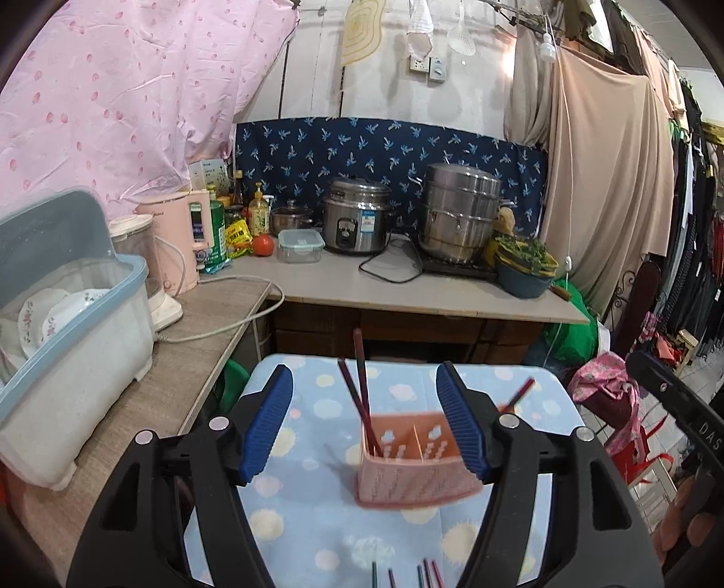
Euclidean the pink perforated utensil holder at (x=418, y=466)–the rice cooker at (x=357, y=217) = 81.2cm
Euclidean the steel steamer pot at (x=461, y=217)–the pink kettle at (x=180, y=240) = 79.8cm
width of the rice cooker in scene = 23.7cm
closer one (the steel steamer pot, the pink kettle) = the pink kettle
camera-to-pink perforated utensil holder distance = 22.6cm
